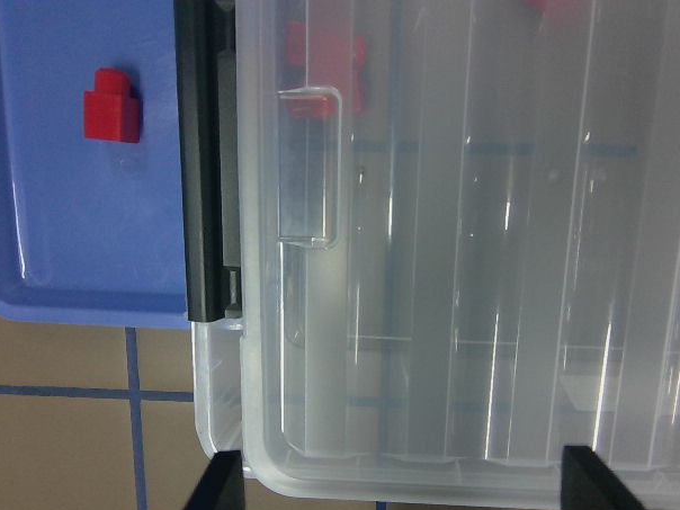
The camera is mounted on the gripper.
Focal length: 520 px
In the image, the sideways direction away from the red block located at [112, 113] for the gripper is right.
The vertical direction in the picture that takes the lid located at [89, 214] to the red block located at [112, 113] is up.
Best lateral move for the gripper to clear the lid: right.
